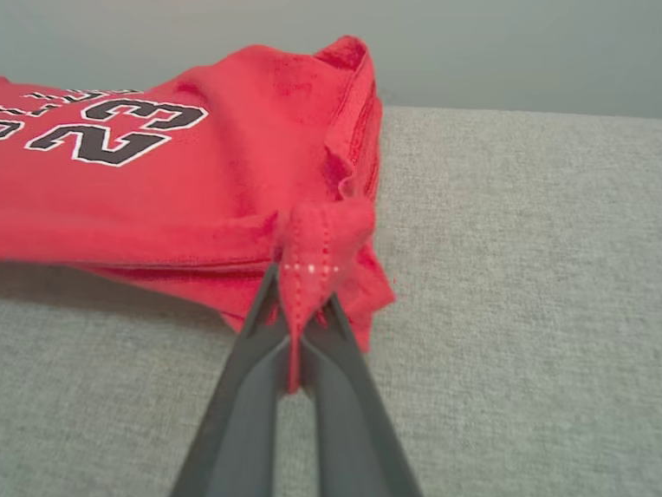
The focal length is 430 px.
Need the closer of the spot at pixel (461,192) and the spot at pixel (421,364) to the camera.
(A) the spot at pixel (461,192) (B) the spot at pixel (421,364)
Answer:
(B)
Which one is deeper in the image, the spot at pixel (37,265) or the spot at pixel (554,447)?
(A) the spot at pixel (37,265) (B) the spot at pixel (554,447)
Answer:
(A)
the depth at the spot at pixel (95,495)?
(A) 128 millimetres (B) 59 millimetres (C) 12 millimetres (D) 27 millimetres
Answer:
(A)
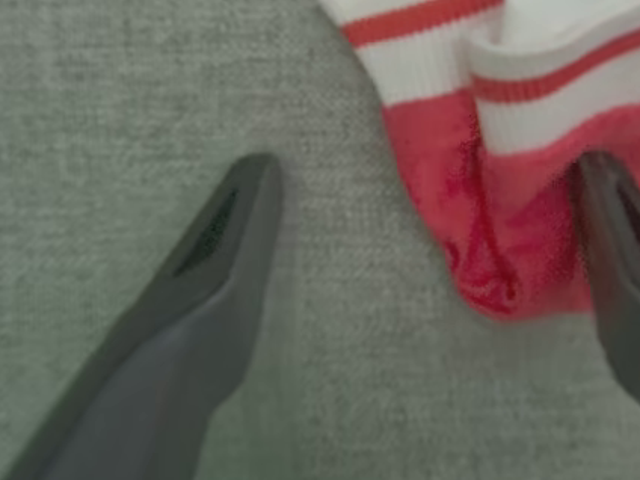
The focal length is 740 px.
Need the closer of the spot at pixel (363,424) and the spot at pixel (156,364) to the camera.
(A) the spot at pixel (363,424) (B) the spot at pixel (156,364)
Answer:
(B)
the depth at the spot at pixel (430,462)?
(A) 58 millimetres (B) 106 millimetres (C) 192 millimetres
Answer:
(B)
